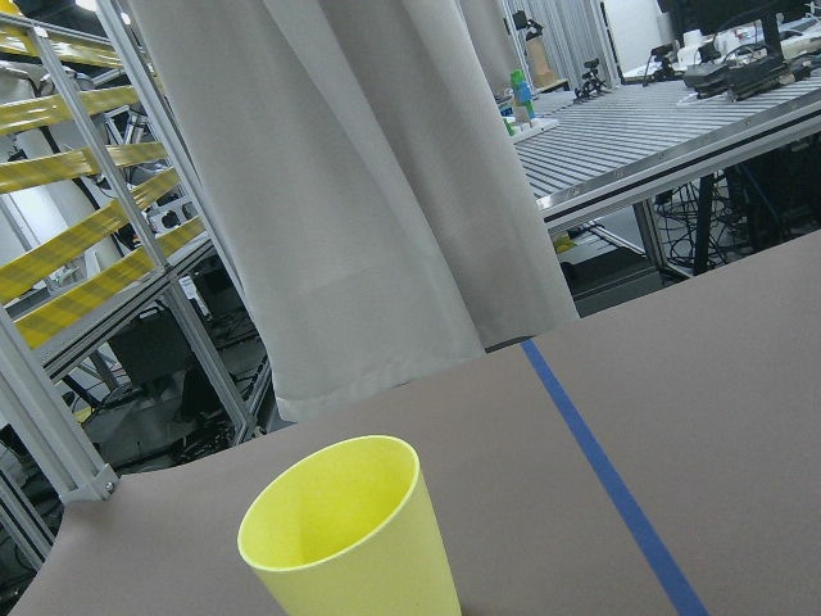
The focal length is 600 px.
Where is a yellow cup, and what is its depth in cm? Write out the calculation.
Location: (354, 551)
Endpoints: (252, 568), (435, 519)
Size in pixels = √((435 - 252)² + (568 - 519)²) = 189 px
Actual size ≈ 7.2 cm
Distance from the camera = focal length × actual size / size in pixels = 600 × 7.2 / 189 = 22.9 cm
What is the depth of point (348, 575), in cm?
21.3
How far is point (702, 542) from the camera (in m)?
0.262
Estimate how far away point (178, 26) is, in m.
0.916
